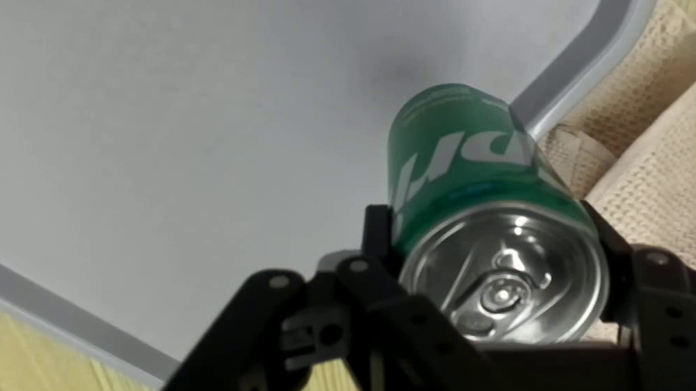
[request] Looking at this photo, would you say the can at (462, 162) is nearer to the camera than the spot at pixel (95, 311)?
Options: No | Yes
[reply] Yes
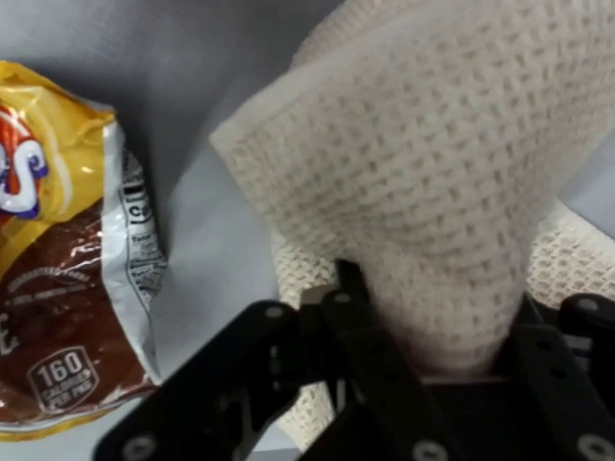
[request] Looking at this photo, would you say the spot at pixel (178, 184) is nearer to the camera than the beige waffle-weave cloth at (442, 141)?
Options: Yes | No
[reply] No
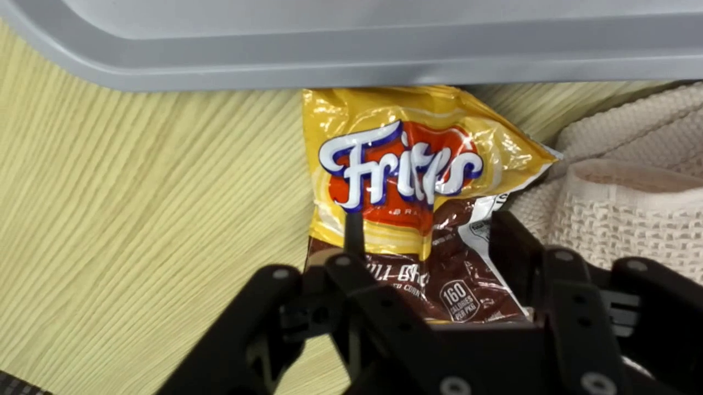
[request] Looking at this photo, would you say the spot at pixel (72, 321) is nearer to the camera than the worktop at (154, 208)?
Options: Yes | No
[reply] No
